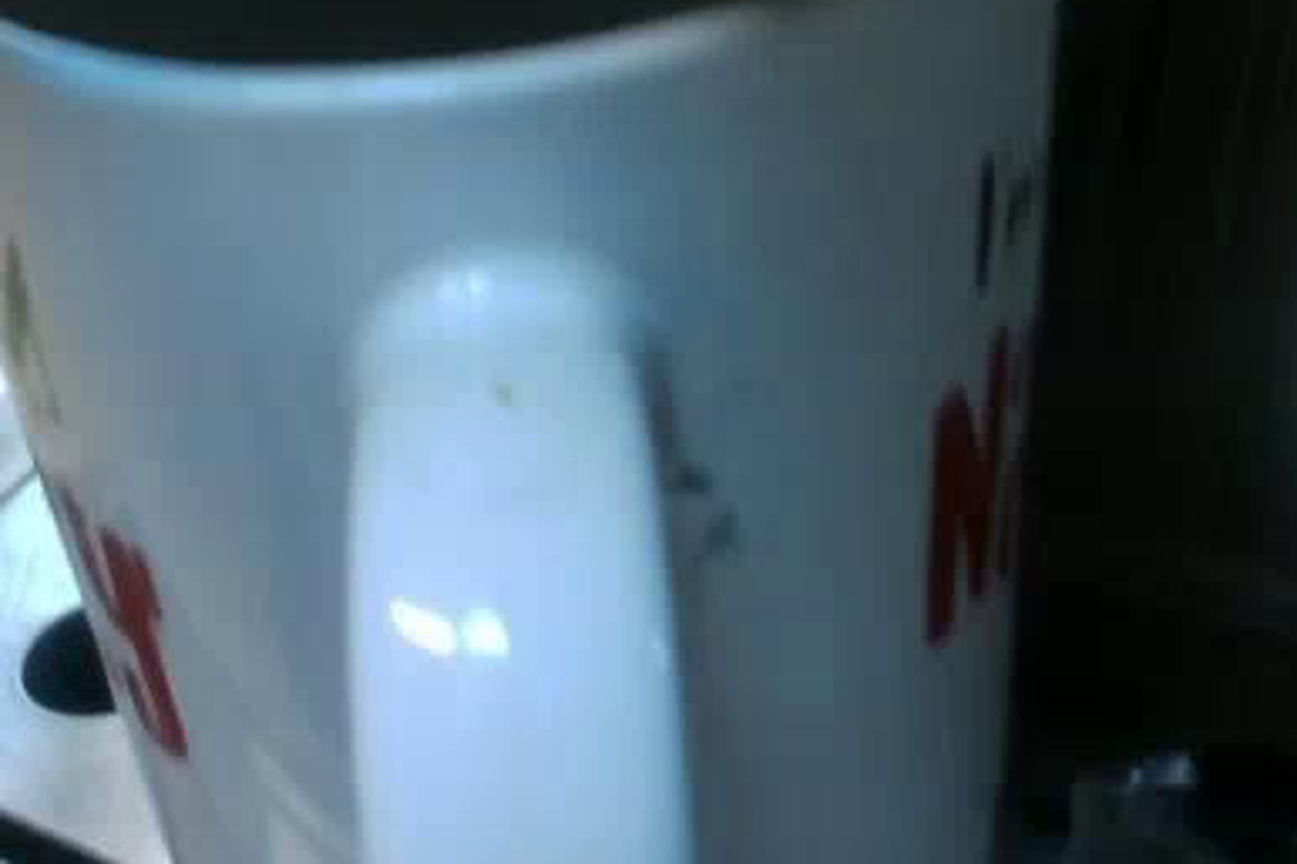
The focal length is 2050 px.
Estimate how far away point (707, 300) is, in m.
0.12
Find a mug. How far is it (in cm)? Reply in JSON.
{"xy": [482, 105], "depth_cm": 10.9}
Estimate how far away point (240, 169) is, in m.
0.11
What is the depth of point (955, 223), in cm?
12.9
